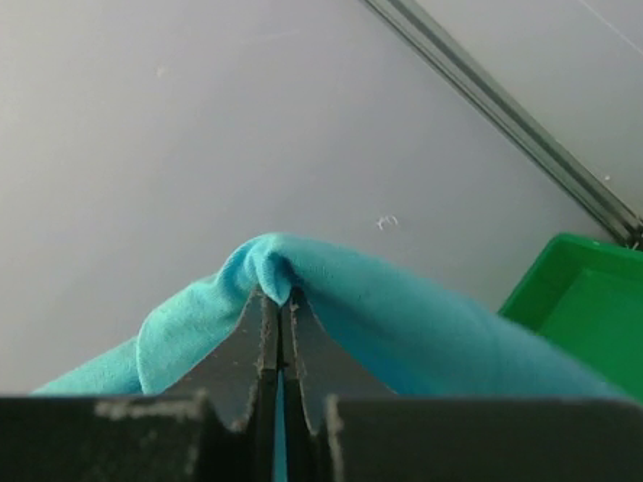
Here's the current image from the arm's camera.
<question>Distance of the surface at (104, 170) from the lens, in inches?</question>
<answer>about 23.1 inches</answer>
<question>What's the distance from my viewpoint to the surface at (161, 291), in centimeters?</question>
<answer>about 63.0 centimeters</answer>
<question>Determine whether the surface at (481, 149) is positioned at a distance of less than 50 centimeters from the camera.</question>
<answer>no</answer>
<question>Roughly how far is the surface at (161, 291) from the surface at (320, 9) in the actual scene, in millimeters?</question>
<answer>about 361 millimeters</answer>
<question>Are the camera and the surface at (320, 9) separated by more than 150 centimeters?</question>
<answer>no</answer>
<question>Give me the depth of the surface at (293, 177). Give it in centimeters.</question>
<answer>about 65.0 centimeters</answer>
